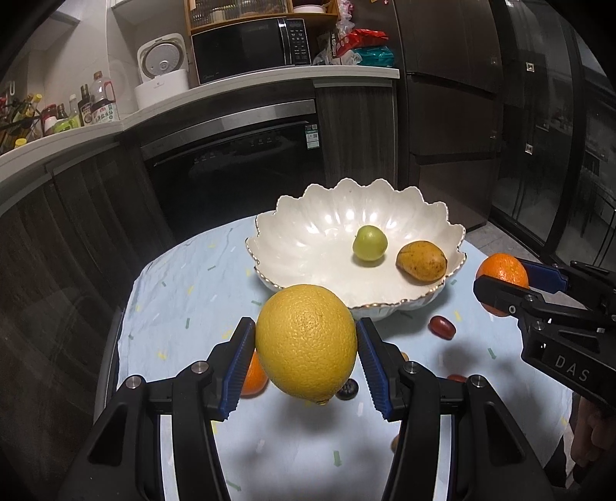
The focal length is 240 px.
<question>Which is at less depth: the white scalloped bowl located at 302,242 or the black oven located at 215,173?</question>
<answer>the white scalloped bowl</answer>
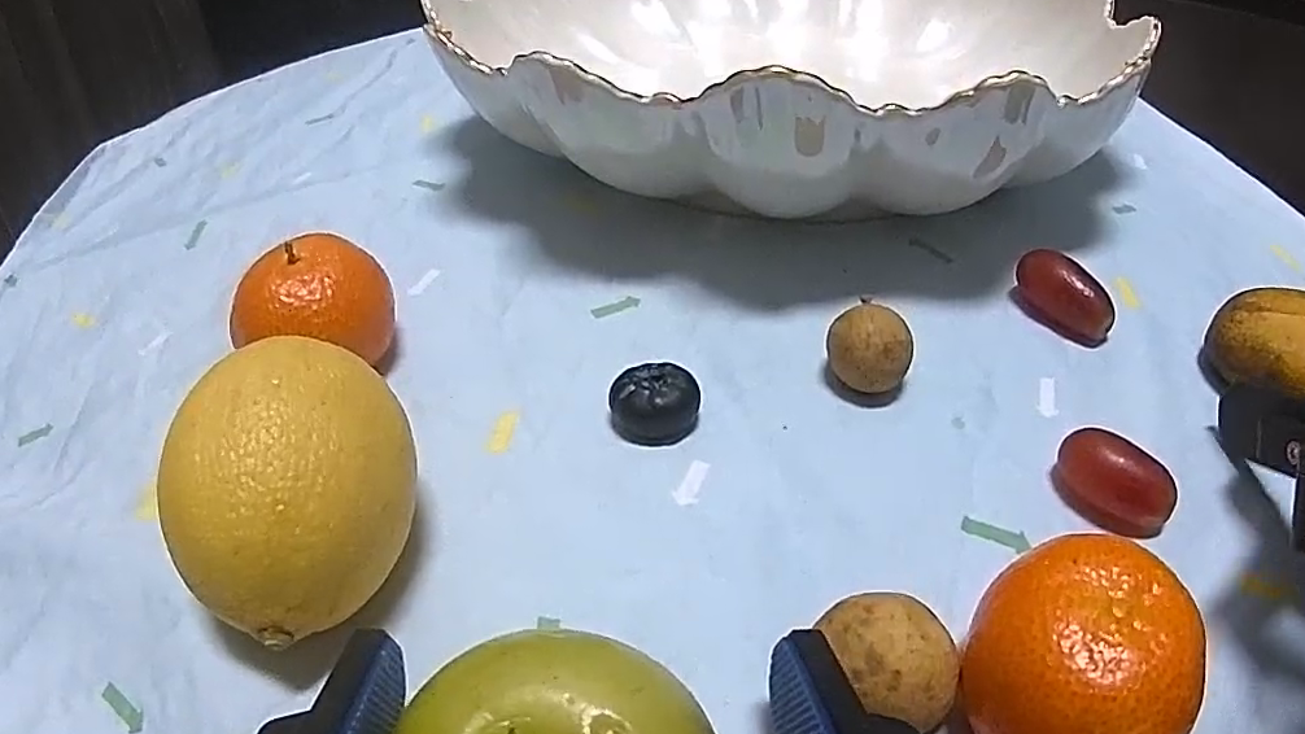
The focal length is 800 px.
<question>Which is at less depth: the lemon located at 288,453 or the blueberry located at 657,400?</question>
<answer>the lemon</answer>
